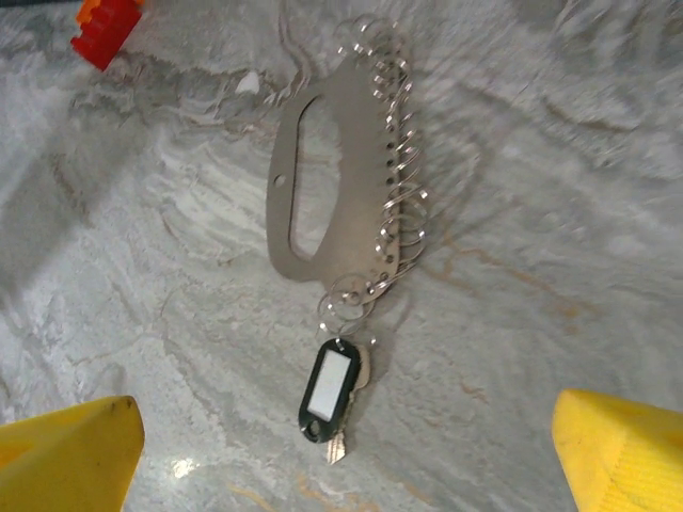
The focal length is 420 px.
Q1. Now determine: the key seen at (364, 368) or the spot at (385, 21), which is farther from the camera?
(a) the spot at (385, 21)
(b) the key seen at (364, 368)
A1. a

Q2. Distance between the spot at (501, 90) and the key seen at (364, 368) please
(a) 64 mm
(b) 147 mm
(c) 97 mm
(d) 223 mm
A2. b

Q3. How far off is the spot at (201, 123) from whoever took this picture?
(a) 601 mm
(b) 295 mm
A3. b

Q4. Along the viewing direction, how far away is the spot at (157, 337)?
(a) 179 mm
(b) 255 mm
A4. b

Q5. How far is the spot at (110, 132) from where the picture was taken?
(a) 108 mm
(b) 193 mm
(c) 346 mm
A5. c

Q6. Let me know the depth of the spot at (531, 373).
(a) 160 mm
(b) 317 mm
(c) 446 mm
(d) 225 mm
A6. a

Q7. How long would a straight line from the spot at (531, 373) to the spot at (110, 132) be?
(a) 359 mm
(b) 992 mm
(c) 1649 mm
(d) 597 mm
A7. a

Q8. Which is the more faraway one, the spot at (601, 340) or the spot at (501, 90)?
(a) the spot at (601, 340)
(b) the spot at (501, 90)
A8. b

